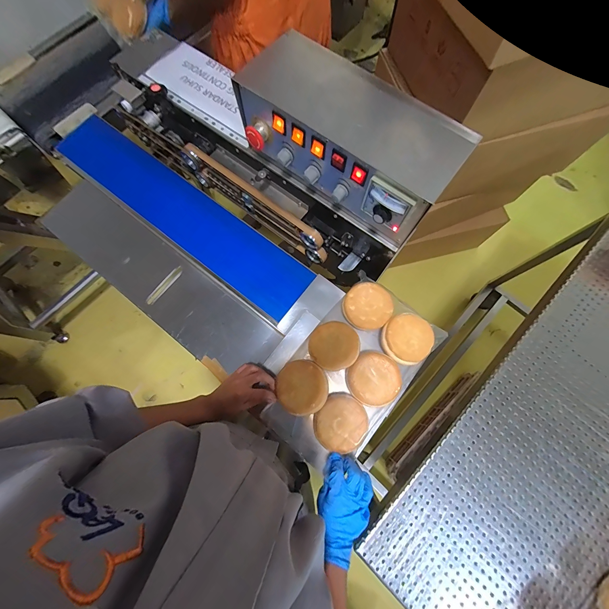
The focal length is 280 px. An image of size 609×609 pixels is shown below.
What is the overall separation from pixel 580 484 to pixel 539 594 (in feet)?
0.59

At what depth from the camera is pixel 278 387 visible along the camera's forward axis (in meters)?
0.53

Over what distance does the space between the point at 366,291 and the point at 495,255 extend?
136.3cm

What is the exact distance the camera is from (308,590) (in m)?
0.27

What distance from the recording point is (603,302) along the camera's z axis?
0.55 m

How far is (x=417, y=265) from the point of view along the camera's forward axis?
1.41 m

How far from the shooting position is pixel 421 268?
1407mm

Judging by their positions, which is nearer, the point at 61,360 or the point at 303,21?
the point at 303,21

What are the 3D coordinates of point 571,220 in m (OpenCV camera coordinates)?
(1.467, -0.462, 1.539)

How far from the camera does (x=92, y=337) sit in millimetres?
1447

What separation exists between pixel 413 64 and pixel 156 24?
686 mm

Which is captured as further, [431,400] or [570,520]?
[431,400]

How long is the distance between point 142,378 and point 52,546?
1.46 m

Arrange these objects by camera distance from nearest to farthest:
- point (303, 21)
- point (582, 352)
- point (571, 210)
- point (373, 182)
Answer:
point (373, 182)
point (582, 352)
point (303, 21)
point (571, 210)

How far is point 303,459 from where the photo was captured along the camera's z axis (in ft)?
1.60

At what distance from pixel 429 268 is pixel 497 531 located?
1.17 metres

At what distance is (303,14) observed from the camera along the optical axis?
692 mm

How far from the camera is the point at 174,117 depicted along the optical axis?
1.998 ft

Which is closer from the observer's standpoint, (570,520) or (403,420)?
(570,520)

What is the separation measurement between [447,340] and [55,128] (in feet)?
5.36

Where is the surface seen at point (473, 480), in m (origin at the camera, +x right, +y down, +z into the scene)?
(0.283, 0.296, 0.469)

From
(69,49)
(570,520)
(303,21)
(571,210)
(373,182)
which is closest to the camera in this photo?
(373,182)

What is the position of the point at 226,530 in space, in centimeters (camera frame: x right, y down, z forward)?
(-5.3, 15.4, 19.1)
